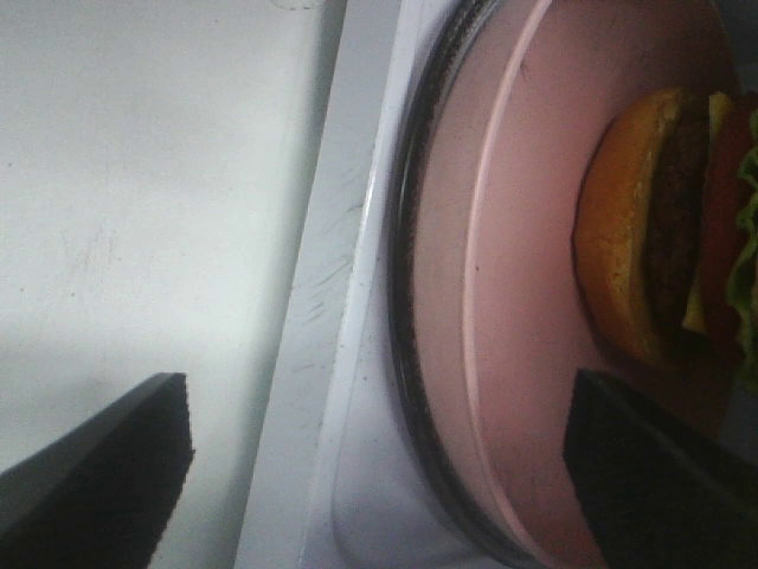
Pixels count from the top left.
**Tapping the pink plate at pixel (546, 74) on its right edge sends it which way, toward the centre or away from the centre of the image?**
toward the centre

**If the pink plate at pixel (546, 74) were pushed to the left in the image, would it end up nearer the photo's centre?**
yes

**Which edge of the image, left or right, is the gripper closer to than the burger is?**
left

